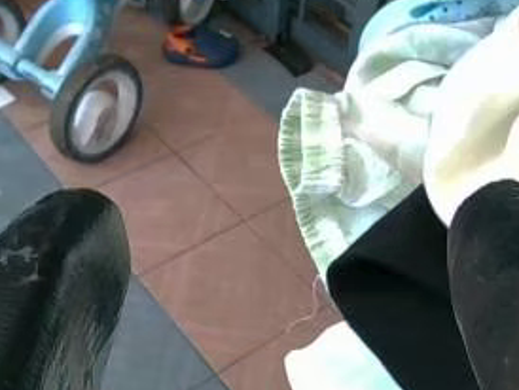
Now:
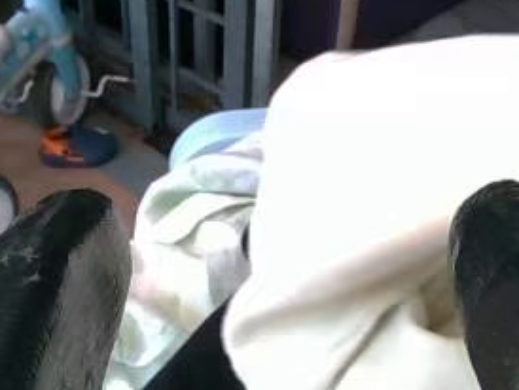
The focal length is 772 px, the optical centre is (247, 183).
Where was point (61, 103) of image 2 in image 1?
[189, 1]
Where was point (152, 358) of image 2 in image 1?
[373, 200]
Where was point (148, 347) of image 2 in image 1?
[370, 188]
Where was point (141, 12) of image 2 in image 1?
out of view
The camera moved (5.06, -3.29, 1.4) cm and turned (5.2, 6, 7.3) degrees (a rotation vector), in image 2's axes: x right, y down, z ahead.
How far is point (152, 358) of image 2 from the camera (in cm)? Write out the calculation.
Same point in image 1: (373, 200)
Lens distortion: small
With the camera's turn undone = (373, 200) rotated by (-5.2, -6, -7.3) degrees = (297, 259)
Parallax in x = 297 − 152 = 145 px
Pixels from centre = 297 − 247 = 50 px
Depth = (focal length × move right − pixels from centre × move ahead) ÷ parallax = (772 × 5.06 − 50 × 1.4) ÷ 145 = (3906.32 − 70) ÷ 145 = 3836.32 ÷ 145 = 26.5 cm
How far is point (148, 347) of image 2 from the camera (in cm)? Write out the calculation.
Same point in image 1: (370, 188)
Lens distortion: small
With the camera's turn undone = (370, 188) rotated by (-5.2, -6, -7.3) degrees = (293, 247)
Parallax in x = 293 − 148 = 145 px
Pixels from centre = 293 − 247 = 46 px
Depth = (focal length × move right − pixels from centre × move ahead) ÷ parallax = (772 × 5.06 − 46 × 1.4) ÷ 145 = (3906.32 − 64.4) ÷ 145 = 3841.92 ÷ 145 = 26.5 cm
